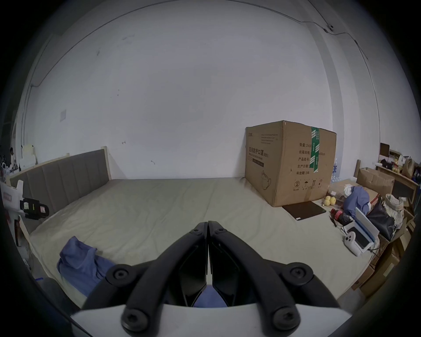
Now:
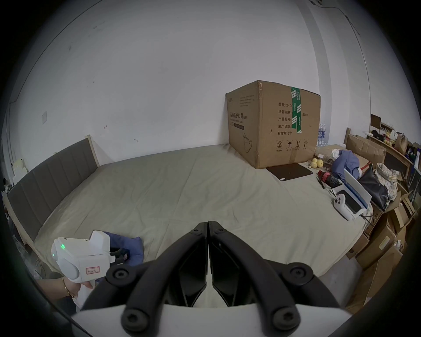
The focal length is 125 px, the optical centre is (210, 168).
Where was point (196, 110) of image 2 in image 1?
[216, 141]
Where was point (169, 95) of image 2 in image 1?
[191, 123]
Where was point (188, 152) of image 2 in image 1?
[204, 183]
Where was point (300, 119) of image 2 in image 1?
[318, 158]
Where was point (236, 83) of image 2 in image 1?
[256, 118]
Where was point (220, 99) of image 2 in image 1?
[241, 133]
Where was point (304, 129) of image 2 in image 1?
[320, 168]
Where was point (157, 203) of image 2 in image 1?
[174, 235]
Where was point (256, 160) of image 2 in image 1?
[274, 198]
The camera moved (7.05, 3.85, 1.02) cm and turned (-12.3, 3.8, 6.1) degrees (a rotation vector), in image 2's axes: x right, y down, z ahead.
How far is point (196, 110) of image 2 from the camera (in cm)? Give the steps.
In image 1: (216, 141)
Lens distortion: too large to triangulate
Estimated depth ≈ 103.9 cm
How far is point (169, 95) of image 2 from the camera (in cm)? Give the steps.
In image 1: (191, 123)
Lens distortion: too large to triangulate
Estimated depth ≈ 94.4 cm
